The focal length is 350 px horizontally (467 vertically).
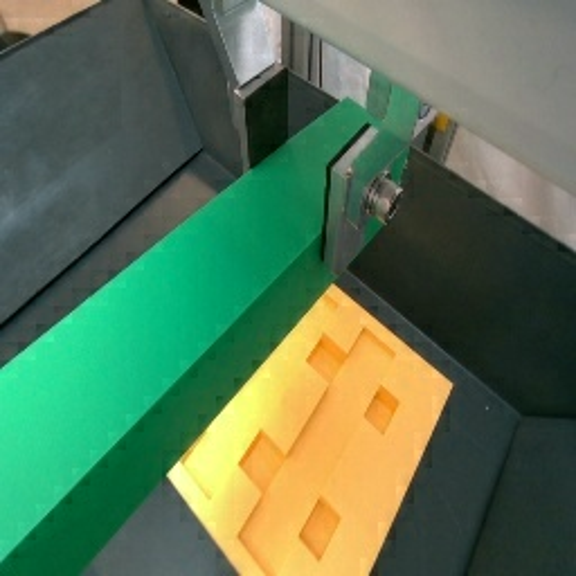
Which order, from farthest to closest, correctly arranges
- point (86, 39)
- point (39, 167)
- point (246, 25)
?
point (86, 39)
point (39, 167)
point (246, 25)

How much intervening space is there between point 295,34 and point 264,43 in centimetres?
37.5

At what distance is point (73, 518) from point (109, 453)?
1.5cm

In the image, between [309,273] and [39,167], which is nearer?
[309,273]

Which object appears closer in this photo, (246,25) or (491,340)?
(246,25)

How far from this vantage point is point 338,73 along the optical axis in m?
0.51

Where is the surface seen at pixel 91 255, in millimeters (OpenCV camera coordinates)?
(-270, -34, 494)

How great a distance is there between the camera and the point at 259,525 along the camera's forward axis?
1.006 feet

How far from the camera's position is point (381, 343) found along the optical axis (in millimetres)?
378

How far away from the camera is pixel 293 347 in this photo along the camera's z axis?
1.255 feet

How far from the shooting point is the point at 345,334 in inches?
14.97

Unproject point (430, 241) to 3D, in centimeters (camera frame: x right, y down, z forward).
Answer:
(16.2, -3.7, 37.9)

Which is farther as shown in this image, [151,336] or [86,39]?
[86,39]

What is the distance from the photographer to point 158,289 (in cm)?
10.8

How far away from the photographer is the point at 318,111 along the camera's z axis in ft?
1.33

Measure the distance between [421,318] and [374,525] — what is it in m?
0.20

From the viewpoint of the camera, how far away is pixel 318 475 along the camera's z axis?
1.065ft

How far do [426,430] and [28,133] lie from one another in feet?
1.81

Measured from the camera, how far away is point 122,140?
1.709 feet

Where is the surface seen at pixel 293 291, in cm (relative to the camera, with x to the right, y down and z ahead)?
(0.4, 0.1, 12.6)

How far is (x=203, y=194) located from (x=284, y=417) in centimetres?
31.6

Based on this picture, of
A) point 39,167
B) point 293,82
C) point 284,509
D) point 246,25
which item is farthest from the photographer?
point 39,167

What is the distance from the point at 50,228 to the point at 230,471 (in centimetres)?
35.6
